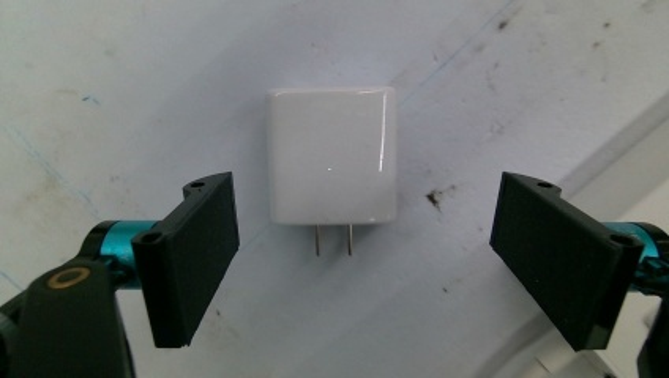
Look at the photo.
What's the range from the camera to the small white plug-in charger @ [332, 155], in centimeters?

I'd say 11.9 cm.

How far off is the surface at [570, 133] from the small white plug-in charger @ [332, 155], in centimeters?

The distance is about 10.6 cm.

Tell which is farther away: the surface at [97, 240] or the surface at [469, 52].

Probably the surface at [469, 52].

In this image, is the surface at [609, 232] over 10 cm away from the camera?

No

